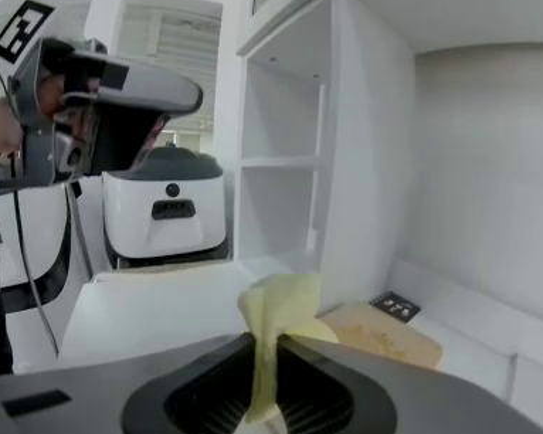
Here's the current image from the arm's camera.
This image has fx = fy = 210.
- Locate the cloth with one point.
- (278, 307)
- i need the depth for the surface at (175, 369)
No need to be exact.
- The camera is 6 cm from the surface at (175, 369).
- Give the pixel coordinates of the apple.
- No apple in view, so I can't say.
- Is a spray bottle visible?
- Nope
